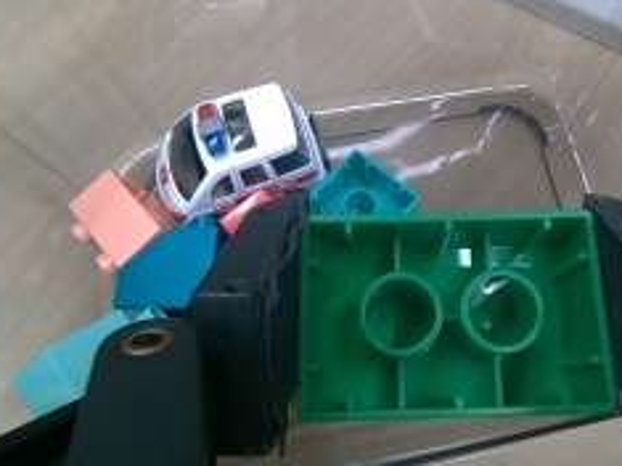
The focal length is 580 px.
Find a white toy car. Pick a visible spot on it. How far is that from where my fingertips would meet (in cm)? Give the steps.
Where the fingertips would meet: pixel (445, 250), depth ≈ 11.4 cm
White toy car: pixel (242, 146), depth ≈ 20.0 cm
Ahead = object depth - fingertip depth = 20.0 - 11.4 = 8.6 cm
Right of the fingertips ≈ -6.3 cm
Down from the fingertips ≈ -3.0 cm
Distance = sqrt(ahead^2 + right^2 + down^2) = sqrt(8.6^2 + (-6.3)^2 + (-3.0)^2) = 11.1 cm
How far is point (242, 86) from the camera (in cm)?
25.8
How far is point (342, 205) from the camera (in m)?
0.213
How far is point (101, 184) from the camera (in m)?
0.201
